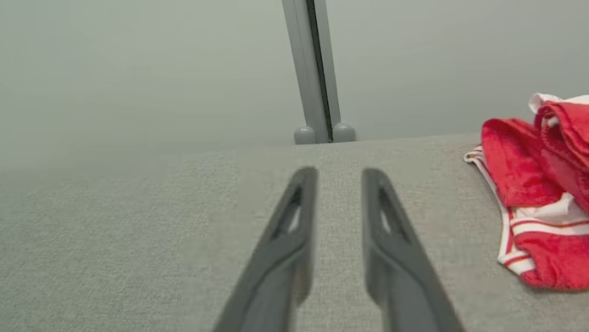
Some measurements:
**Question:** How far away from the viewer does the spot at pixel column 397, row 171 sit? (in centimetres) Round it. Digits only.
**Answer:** 38

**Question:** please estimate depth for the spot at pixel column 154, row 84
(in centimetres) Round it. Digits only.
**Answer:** 78

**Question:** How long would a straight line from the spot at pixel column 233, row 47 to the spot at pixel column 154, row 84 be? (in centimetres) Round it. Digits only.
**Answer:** 17

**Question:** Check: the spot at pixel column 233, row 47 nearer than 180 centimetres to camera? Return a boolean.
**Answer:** True

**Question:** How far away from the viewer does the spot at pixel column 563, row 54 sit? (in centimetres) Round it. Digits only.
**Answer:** 60

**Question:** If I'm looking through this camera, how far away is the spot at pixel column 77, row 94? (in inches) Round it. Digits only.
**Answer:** 32

